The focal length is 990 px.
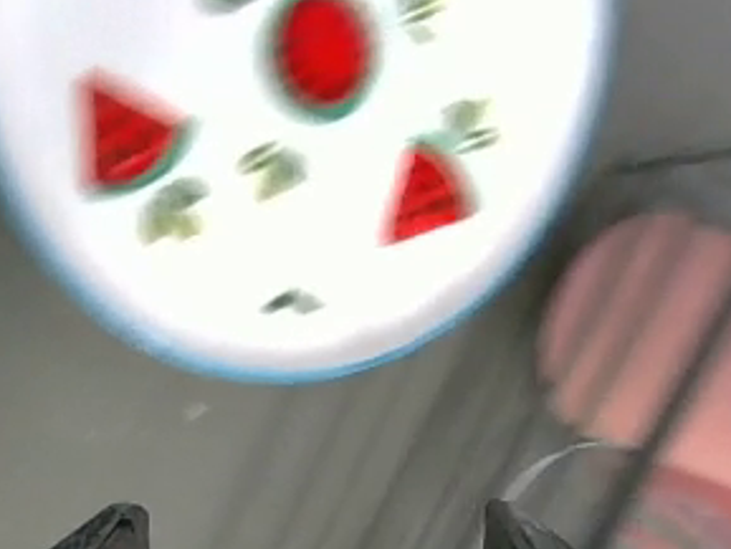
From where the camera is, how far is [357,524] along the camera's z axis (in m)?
0.37

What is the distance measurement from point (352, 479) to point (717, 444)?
129mm

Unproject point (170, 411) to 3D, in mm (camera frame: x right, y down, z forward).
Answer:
(-64, 45, 321)

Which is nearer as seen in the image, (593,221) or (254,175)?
(254,175)

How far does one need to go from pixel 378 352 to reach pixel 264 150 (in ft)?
0.25

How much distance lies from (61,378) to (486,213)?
155 millimetres

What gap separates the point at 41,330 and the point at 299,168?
9.5 centimetres

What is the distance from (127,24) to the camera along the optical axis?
0.29 meters

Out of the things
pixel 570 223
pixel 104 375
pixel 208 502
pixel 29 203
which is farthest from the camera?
pixel 570 223

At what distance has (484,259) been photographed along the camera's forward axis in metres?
0.35

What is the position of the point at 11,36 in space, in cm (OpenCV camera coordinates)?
(-9.6, -6.4, 27.0)

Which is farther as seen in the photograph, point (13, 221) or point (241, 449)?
point (241, 449)

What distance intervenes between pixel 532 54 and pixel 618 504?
0.519ft

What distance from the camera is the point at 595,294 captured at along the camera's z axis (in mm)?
350

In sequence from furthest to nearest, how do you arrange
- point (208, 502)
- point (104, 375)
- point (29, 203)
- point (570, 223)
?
point (570, 223) > point (208, 502) > point (104, 375) > point (29, 203)

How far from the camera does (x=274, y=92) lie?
312mm

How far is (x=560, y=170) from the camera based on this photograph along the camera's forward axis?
1.164ft

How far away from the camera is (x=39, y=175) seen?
10.99 inches

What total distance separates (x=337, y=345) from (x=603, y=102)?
0.14 m

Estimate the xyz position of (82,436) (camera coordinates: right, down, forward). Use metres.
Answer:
(-0.091, 0.052, 0.308)

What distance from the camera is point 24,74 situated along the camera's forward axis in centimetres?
27.3

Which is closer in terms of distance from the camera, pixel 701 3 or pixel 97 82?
pixel 97 82

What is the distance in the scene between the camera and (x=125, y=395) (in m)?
0.31
